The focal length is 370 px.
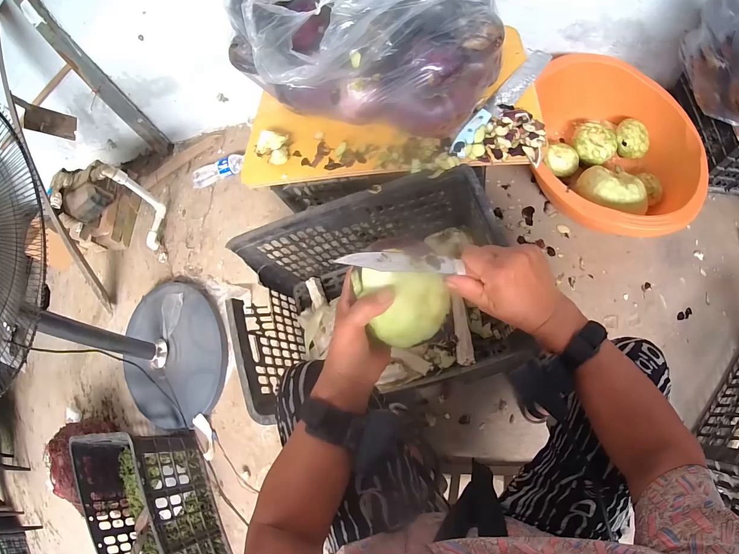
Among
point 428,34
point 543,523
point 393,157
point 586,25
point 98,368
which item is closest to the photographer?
point 543,523

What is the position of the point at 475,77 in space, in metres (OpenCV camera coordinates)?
(0.172, -0.343, 0.544)

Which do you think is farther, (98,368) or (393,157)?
(98,368)

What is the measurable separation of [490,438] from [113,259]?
4.416 feet

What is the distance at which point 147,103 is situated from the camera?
0.978 metres

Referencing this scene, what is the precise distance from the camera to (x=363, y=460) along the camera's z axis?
1.096 feet

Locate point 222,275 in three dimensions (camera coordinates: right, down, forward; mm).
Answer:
(-415, -4, 977)

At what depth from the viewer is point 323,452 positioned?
323 millimetres

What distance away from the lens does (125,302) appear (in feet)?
3.396

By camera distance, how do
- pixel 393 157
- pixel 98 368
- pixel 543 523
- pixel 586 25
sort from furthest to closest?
pixel 98 368 → pixel 586 25 → pixel 393 157 → pixel 543 523

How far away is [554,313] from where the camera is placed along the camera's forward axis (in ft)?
1.006

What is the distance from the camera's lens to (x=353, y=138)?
64.7cm

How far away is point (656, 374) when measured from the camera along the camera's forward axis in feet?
0.922

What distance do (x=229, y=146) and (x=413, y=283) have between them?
1064mm

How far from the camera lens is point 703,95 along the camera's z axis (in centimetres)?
50.0

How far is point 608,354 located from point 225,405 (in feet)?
2.830

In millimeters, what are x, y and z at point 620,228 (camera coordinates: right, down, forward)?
(492, -96, 600)

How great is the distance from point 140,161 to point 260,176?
0.973 meters

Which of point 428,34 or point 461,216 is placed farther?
point 461,216

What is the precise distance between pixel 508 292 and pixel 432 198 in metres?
0.392

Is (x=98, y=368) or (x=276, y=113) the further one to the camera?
(x=98, y=368)

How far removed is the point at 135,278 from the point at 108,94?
616 millimetres

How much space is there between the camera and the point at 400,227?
29.44 inches
